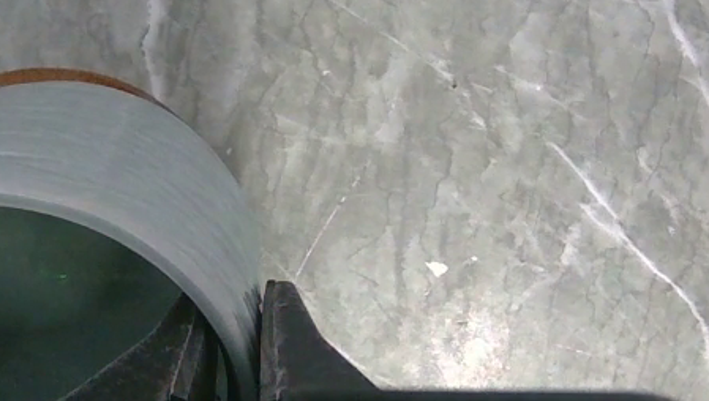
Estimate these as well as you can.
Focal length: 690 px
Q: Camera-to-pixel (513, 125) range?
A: 8.5 inches.
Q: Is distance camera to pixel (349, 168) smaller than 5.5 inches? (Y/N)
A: N.
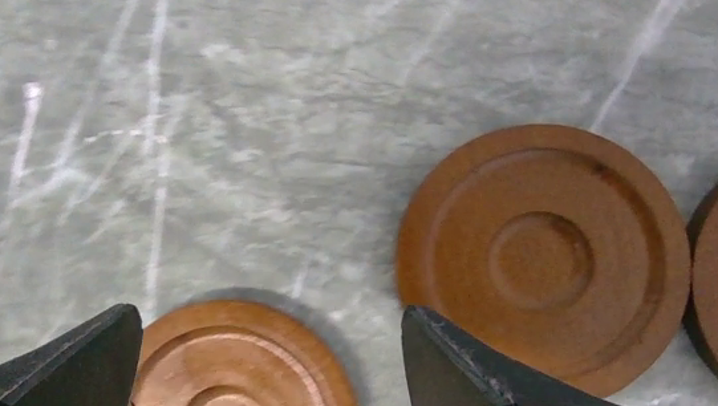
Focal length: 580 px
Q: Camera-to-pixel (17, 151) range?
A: 9.8 inches.
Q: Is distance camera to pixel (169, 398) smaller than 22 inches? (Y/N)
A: Y.
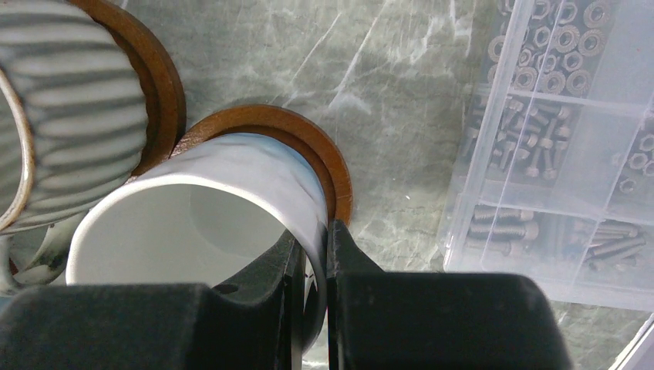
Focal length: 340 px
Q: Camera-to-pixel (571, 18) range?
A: 6.6 inches.
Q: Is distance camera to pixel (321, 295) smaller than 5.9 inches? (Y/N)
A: Y.
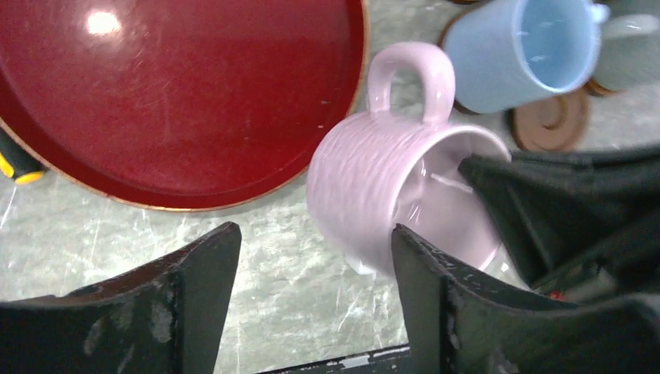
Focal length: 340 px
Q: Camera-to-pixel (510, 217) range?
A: 7.0 inches.
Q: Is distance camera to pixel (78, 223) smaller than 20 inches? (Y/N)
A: Y.
